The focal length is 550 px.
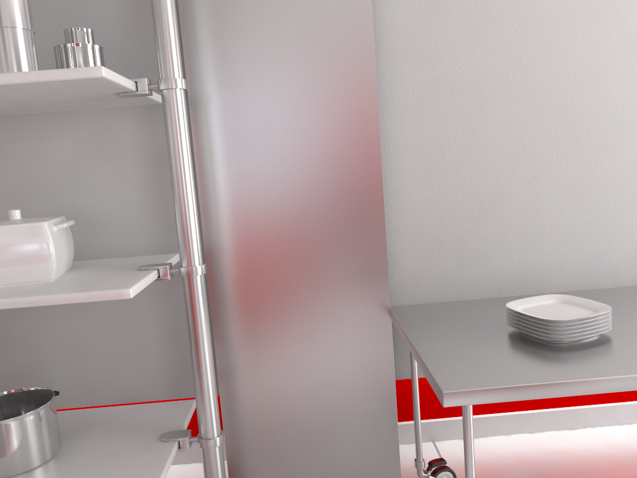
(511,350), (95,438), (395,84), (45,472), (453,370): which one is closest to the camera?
(453,370)

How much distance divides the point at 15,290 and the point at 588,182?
5.86 feet

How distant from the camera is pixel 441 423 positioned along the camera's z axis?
7.50 feet

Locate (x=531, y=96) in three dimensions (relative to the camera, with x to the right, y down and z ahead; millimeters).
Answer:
(712, -475, 1844)

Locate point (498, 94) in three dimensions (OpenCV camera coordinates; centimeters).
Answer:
(60, -48, 184)

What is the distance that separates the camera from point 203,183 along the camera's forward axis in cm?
178

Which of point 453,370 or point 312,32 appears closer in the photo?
point 453,370

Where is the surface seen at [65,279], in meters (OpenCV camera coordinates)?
(-0.69, 0.11, 1.50)

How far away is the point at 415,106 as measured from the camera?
1836 millimetres

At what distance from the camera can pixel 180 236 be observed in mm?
1528

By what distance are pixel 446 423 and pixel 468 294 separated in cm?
67

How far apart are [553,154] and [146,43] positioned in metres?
1.40

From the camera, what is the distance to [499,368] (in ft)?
4.15

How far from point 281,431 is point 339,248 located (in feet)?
2.17

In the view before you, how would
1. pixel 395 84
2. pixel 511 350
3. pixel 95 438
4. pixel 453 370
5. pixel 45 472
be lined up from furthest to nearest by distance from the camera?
1. pixel 395 84
2. pixel 95 438
3. pixel 45 472
4. pixel 511 350
5. pixel 453 370

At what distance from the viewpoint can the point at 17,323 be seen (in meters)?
1.89

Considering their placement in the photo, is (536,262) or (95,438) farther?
(536,262)

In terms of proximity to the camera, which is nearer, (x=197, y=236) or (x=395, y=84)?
(x=197, y=236)

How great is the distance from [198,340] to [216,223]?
1.35 feet

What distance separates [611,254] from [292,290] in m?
1.12

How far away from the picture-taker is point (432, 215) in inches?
74.2

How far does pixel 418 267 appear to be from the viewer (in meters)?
1.91

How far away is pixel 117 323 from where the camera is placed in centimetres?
190
